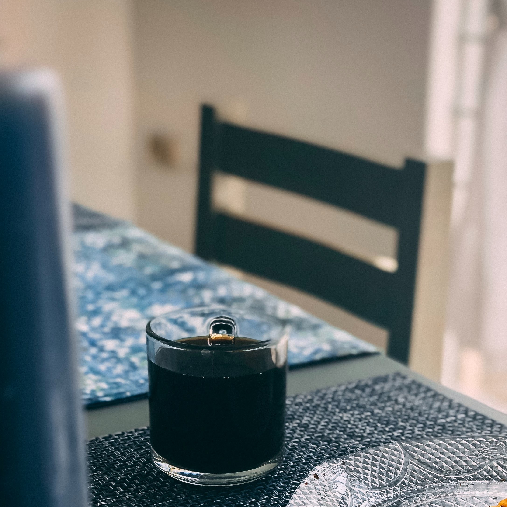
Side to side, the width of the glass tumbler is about 8 centimeters.
